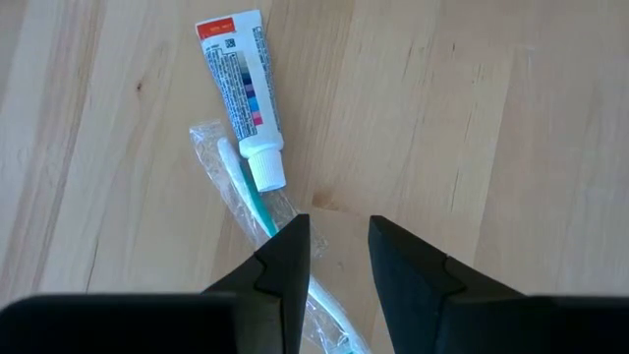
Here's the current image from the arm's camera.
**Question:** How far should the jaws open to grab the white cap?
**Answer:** 0.016 meters

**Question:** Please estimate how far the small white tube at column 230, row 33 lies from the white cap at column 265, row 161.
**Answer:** 0.077 meters

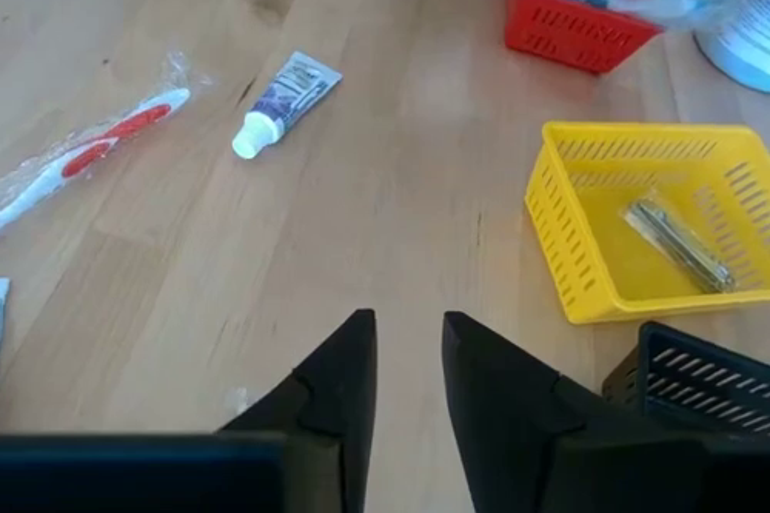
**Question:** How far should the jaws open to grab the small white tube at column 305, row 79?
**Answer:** 0.026 meters

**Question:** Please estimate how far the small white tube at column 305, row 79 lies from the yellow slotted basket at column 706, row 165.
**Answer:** 0.271 meters

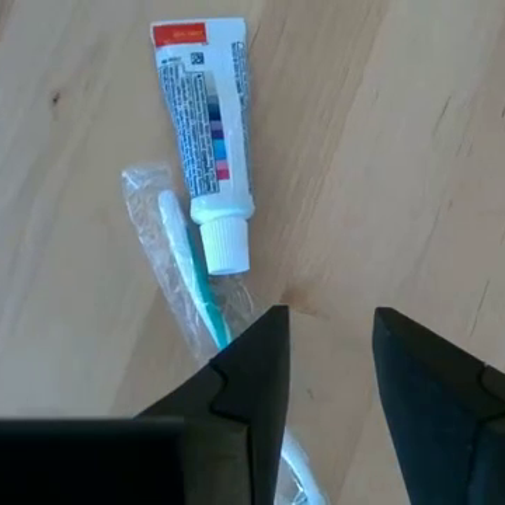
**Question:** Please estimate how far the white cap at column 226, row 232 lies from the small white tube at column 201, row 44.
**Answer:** 0.077 meters

